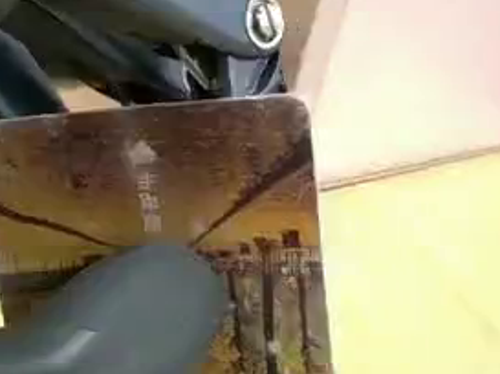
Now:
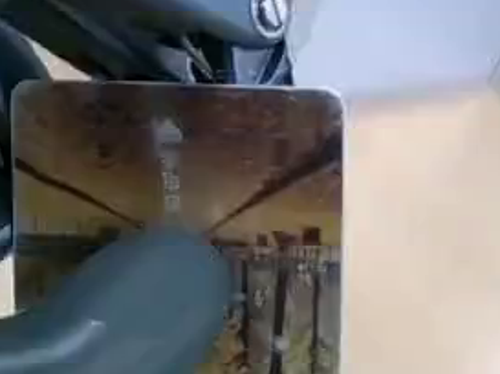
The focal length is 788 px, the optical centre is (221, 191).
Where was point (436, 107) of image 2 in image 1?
[457, 169]
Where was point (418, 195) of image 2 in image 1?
[428, 272]
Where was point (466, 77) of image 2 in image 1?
[490, 136]
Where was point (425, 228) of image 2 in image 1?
[433, 310]
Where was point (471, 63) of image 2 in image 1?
[494, 121]
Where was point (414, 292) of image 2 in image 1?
out of view
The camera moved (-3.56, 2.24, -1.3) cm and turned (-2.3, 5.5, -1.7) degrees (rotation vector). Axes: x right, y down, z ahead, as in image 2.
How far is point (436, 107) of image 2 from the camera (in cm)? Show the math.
Match in image 1: (457, 169)
Lens distortion: small
Without the rotation = (457, 169) rotated by (2.3, -5.5, 1.7) degrees = (378, 144)
Parallax in x = 378 − 436 = -58 px
Pixels from centre = 378 − 221 = 157 px
Depth = (focal length × move right − pixels from centre × move ahead) / parallax = (788 × (-3.56) − 157 × (-1.3)) / (-58) = (-2805.28 − (-204.1)) / (-58) = -2601.18 / (-58) = 44.8 cm
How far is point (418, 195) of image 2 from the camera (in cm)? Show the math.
Match in image 1: (428, 272)
Lens distortion: small
Without the rotation = (428, 272) rotated by (2.3, -5.5, 1.7) degrees = (346, 244)
Parallax in x = 346 − 418 = -72 px
Pixels from centre = 346 − 221 = 125 px
Depth = (focal length × move right − pixels from centre × move ahead) / parallax = (788 × (-3.56) − 125 × (-1.3)) / (-72) = (-2805.28 − (-162.5)) / (-72) = -2642.78 / (-72) = 36.7 cm
